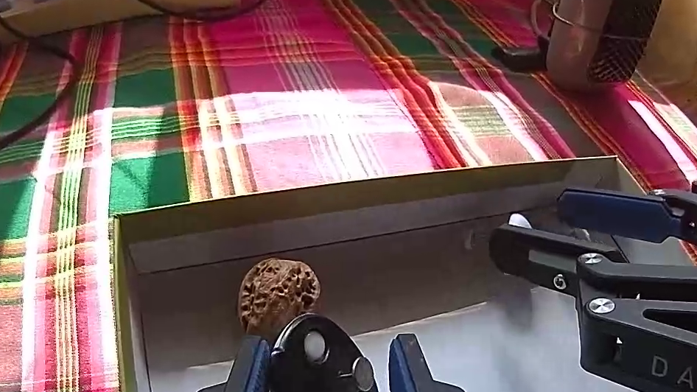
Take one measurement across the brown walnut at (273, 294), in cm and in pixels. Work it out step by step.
Physical size ≈ 2.8 cm
Endpoints: (240, 321), (309, 266)
Apparent size = √((309 − 240)² + (321 − 266)²) = 88 px
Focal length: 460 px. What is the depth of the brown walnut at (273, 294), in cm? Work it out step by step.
Depth = focal length × physical size / apparent size = 460 × 2.8 / 88 = 14.6 cm
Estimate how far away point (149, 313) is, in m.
0.155
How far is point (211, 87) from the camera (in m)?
0.246
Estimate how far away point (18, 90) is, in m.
0.229
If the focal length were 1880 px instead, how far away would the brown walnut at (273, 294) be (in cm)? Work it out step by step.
Depth = focal length × physical size / apparent size = 1880 × 2.8 / 88 = 59.8 cm
